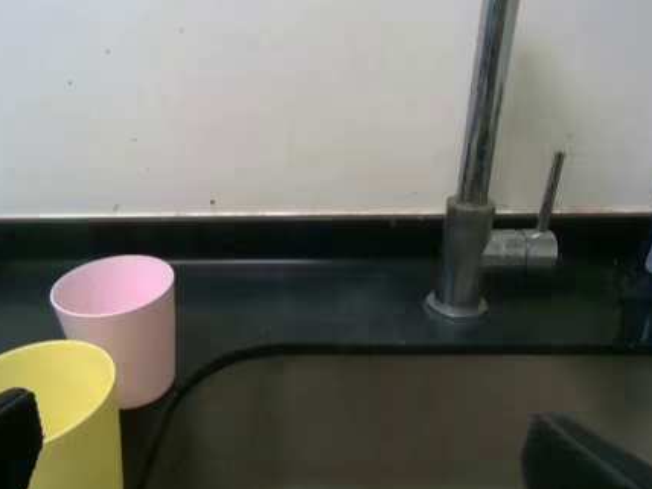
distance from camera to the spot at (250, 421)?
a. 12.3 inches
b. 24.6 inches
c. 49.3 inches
a. 12.3 inches
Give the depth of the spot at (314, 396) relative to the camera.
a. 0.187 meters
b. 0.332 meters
b. 0.332 meters
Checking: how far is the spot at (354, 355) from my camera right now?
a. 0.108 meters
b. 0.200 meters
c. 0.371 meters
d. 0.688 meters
c. 0.371 meters
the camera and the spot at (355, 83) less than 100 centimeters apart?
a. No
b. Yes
b. Yes
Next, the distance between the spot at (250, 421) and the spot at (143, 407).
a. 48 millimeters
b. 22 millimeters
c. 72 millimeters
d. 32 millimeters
c. 72 millimeters
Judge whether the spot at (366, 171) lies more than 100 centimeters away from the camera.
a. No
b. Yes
a. No
